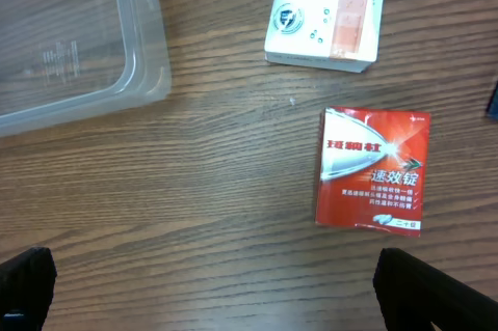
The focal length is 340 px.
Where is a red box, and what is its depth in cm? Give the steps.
Location: (373, 145)
Opposite edges: (366, 228), (376, 110)
Size in pixels = sqrt((376 - 366)^2 + (228 - 110)^2) = 118 px
Actual size ≈ 8.4 cm
Distance from the camera = focal length * actual size / size in pixels = 340 * 8.4 / 118 = 24.2 cm
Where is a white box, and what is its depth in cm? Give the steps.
Location: (322, 34)
Opposite edges: (274, 2), (380, 16)
Size in pixels = sqrt((380 - 274)^2 + (16 - 2)^2) = 107 px
Actual size ≈ 7.3 cm
Distance from the camera = focal length * actual size / size in pixels = 340 * 7.3 / 107 = 23.2 cm
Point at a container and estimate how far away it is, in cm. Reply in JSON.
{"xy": [27, 34], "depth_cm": 34.0}
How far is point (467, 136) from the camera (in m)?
0.249
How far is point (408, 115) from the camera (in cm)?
23.1
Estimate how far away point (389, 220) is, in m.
0.236
